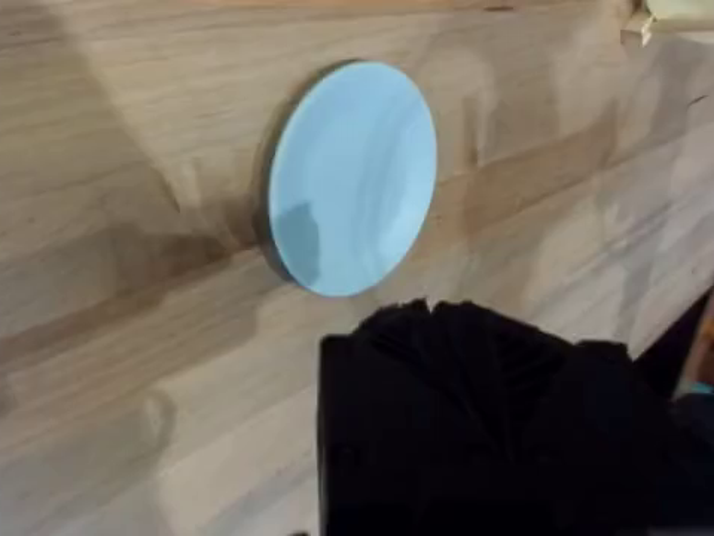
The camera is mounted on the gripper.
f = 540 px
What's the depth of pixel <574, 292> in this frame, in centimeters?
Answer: 54.1 cm
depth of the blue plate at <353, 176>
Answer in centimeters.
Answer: 26.9 cm
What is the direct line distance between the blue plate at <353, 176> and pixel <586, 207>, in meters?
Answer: 0.305 m
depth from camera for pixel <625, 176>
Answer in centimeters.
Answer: 54.0 cm
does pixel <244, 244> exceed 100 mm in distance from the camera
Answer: yep
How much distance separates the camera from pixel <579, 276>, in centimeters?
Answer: 53.7 cm
